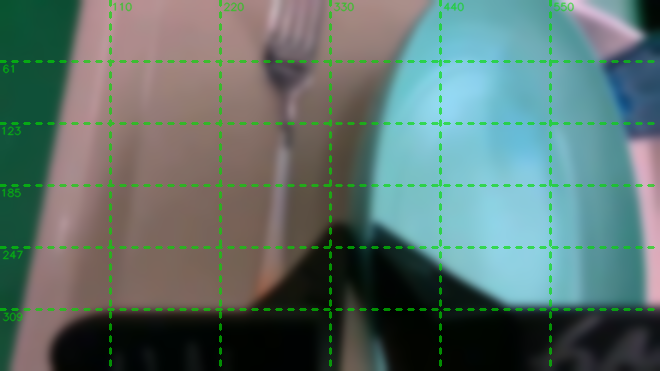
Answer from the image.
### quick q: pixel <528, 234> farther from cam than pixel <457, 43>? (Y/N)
Y.

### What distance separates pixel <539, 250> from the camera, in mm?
183 mm.

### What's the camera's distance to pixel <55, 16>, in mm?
131 mm.

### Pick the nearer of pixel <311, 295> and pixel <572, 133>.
Pixel <311, 295>.

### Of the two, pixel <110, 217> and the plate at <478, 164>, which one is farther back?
The plate at <478, 164>.

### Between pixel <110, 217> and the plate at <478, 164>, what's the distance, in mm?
162 mm.

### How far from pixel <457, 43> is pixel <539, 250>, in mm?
119 mm.

